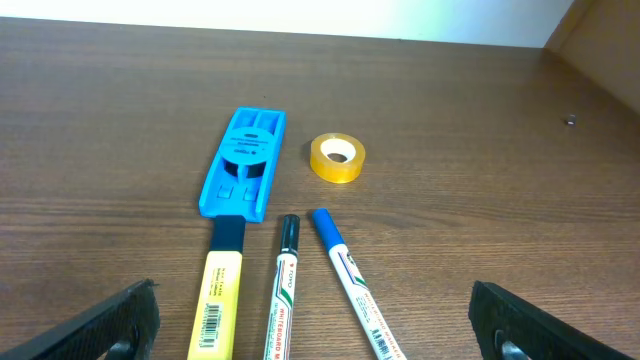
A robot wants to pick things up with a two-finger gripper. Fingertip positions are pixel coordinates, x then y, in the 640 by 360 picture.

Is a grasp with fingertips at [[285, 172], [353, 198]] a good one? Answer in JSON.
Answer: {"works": false, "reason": "misses"}

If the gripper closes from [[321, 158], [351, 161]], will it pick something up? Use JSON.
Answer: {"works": false, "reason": "too_narrow"}

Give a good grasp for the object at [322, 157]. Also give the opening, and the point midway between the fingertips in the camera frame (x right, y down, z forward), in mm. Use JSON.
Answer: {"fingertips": [[300, 154], [372, 167]], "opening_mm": 75, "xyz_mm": [19, -19, 334]}

